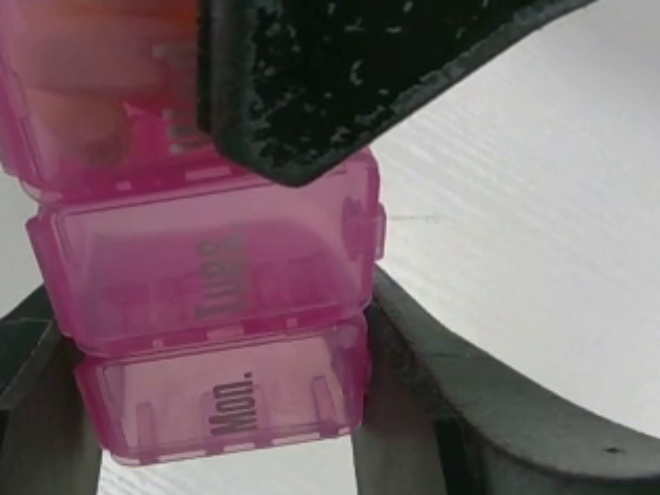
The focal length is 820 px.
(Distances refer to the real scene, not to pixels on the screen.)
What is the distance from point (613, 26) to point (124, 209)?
20.2 centimetres

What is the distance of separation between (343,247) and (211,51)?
40 millimetres

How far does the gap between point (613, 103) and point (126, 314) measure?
0.197 metres

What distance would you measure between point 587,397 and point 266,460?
0.341 ft

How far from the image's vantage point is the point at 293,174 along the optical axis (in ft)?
0.253

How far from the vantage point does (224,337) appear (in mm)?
105

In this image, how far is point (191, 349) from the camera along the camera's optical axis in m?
0.106

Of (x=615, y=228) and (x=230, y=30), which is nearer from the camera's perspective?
(x=230, y=30)

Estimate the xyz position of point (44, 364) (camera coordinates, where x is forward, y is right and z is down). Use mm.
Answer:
(93, -33, 14)

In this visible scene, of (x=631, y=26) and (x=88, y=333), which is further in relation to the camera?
(x=631, y=26)

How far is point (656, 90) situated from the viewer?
255 mm

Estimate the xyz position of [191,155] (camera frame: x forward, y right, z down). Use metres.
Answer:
(0.084, -0.015, -0.010)

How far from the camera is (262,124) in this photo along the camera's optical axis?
6.9 cm

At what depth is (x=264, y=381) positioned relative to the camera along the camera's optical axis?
0.372 feet

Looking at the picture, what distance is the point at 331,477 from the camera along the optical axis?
0.269m

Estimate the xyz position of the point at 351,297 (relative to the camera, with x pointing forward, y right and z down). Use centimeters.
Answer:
(10.6, 0.2, 0.6)

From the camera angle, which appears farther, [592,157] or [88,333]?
[592,157]

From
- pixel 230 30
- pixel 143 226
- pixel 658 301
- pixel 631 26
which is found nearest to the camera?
pixel 230 30

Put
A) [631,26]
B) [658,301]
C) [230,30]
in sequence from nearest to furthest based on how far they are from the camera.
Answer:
[230,30], [631,26], [658,301]

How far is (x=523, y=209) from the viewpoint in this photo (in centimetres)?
25.7

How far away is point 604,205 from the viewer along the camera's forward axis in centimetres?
26.1

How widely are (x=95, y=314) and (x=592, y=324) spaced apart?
205 millimetres

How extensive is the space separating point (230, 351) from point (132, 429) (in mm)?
20
